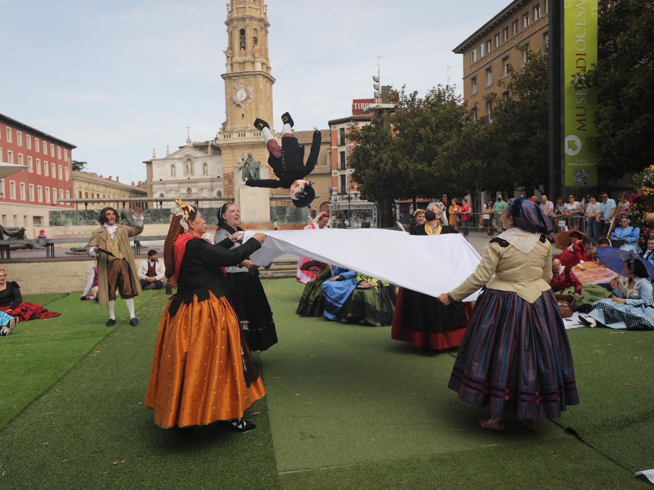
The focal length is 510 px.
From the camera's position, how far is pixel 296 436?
4.13 meters

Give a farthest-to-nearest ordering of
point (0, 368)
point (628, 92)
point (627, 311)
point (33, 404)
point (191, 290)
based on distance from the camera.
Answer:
point (628, 92) > point (627, 311) > point (0, 368) > point (33, 404) > point (191, 290)

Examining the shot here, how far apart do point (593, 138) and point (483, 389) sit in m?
15.7

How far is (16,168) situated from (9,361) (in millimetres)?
6100

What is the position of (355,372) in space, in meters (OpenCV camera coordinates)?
(0.32, 1.45, 5.83)

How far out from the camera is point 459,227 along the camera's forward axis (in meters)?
23.1

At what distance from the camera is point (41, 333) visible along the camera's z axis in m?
8.24

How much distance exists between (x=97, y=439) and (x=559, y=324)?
3.77m

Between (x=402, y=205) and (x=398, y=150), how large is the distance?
29.1m

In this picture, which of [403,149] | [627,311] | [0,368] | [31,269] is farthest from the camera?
[403,149]

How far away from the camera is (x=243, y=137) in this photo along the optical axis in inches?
2813

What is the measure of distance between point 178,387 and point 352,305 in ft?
16.1

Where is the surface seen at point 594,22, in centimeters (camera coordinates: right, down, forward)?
(843, -701, 1632)

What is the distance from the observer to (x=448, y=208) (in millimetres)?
25031

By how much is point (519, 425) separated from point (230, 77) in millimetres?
75103

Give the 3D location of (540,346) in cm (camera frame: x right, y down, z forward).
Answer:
(158, 75, 384)

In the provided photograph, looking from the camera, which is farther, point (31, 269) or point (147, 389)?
point (31, 269)

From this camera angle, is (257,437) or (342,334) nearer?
(257,437)

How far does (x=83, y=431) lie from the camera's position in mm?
4271

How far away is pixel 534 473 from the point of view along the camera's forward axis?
137 inches

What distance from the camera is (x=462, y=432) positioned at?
4.18 meters

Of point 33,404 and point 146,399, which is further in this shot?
point 33,404

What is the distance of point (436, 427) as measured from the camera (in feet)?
14.0
